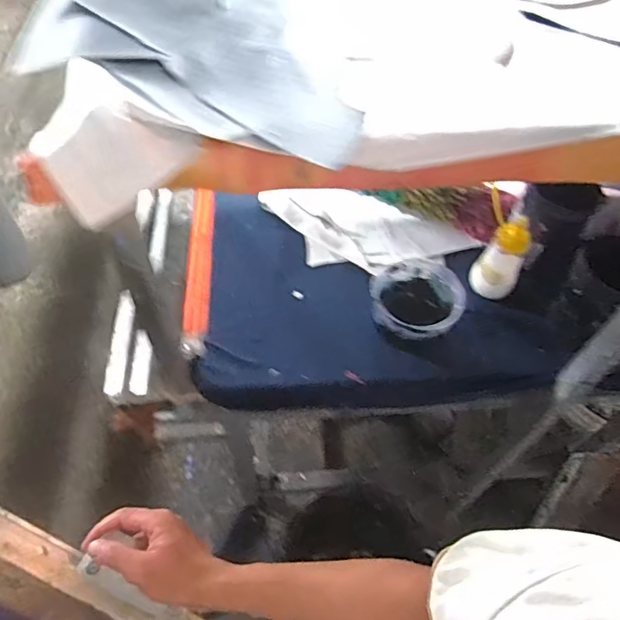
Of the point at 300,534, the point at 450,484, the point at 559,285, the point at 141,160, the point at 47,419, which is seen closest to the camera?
the point at 141,160

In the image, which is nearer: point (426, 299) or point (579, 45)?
point (579, 45)

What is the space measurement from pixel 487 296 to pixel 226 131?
0.601m

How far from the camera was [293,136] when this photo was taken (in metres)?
0.388

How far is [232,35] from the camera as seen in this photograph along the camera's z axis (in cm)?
47.5

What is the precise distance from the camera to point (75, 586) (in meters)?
0.499

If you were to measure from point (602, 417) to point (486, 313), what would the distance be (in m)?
0.667

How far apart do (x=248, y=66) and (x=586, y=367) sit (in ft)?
1.823

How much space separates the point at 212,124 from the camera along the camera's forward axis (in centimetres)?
38.9

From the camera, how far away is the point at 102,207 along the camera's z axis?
0.395m

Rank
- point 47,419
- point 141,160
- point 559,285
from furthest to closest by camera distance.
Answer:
point 47,419 → point 559,285 → point 141,160

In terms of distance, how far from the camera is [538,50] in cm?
48.3

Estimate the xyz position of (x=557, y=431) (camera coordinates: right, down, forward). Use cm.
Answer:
(64.1, 31.6, 135.6)

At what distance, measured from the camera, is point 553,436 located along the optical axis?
4.452 ft

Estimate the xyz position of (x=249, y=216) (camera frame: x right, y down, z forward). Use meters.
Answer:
(-0.109, -0.168, 0.938)

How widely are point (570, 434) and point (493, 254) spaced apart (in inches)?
29.95

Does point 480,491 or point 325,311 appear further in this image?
point 480,491

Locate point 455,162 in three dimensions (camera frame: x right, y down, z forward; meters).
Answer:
(0.120, -0.122, 0.432)

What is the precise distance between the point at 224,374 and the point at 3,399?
48.78 inches

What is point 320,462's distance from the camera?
1.607 metres

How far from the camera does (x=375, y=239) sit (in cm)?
91.9

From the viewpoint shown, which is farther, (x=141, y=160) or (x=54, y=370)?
(x=54, y=370)

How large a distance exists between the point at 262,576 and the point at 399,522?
688 mm
